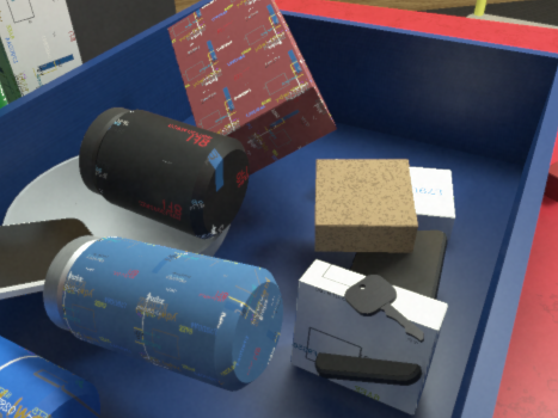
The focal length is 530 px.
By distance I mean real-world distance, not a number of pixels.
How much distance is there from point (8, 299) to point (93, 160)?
14.9 cm

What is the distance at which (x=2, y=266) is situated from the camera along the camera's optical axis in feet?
1.09

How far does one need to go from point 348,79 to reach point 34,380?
0.44 m

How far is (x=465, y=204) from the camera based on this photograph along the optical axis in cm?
50.8

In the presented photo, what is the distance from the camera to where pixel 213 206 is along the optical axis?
354 mm

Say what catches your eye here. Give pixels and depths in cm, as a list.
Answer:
- box (249, 75): 43.9 cm

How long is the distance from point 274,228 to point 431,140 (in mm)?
222

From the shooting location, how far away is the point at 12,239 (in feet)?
1.18

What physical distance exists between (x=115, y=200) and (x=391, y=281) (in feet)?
0.67

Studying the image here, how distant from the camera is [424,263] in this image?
38.7cm

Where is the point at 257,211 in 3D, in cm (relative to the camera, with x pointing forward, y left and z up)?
(50.6, 2.0, -0.3)

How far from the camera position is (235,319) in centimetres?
24.7

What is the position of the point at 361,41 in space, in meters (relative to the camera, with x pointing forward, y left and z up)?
(0.562, -0.086, 0.176)

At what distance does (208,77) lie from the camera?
0.46 metres

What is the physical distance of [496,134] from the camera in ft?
1.81
